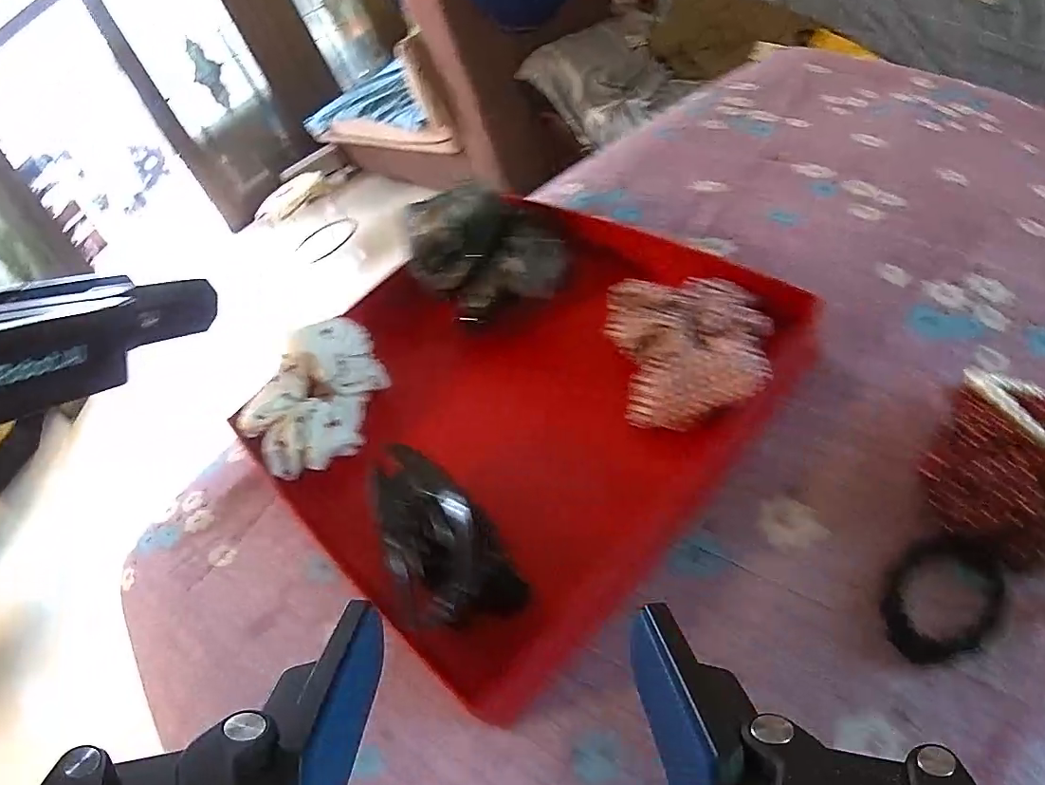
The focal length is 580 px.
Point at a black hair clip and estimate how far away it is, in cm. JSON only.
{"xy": [440, 544], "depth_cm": 22.0}
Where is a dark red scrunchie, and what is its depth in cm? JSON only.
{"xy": [990, 473], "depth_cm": 16.4}
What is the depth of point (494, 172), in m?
1.779
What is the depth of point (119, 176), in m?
2.617
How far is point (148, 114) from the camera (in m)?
2.354
